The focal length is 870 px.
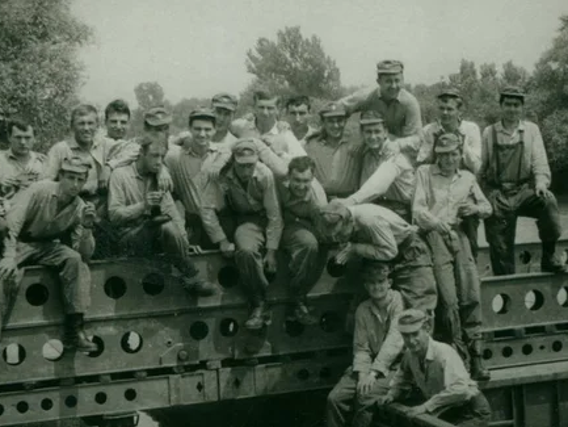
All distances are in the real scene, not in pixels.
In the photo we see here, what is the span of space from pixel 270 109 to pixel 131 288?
7.39ft

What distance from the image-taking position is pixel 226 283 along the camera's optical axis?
7.94 metres

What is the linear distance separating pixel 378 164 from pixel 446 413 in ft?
7.86

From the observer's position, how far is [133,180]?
24.9 feet

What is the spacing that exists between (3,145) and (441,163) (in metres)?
16.2

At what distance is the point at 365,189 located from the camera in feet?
25.4

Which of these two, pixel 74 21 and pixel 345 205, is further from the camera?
pixel 74 21

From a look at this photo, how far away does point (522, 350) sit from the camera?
8.89 m

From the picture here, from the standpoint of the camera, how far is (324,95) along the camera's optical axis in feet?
179

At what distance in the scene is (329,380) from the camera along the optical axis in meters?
8.19

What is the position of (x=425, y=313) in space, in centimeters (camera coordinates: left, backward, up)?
(-122, -746, -86)

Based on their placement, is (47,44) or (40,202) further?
(47,44)

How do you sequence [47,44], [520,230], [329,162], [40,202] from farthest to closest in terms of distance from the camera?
1. [520,230]
2. [47,44]
3. [329,162]
4. [40,202]

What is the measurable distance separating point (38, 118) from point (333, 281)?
12737 millimetres

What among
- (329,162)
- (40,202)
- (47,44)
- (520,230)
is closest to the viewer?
(40,202)

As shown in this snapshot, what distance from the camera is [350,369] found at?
767 cm

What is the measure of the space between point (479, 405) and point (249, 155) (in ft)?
9.33

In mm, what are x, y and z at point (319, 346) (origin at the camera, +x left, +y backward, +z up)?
(-331, -8109, -1239)

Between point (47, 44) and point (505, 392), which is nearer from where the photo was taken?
point (505, 392)

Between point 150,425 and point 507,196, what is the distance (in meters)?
10.0

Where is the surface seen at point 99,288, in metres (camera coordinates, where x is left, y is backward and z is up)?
(1.57, -7.48, -0.64)

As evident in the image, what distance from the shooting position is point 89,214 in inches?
290

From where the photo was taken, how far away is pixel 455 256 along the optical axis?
8.04 m
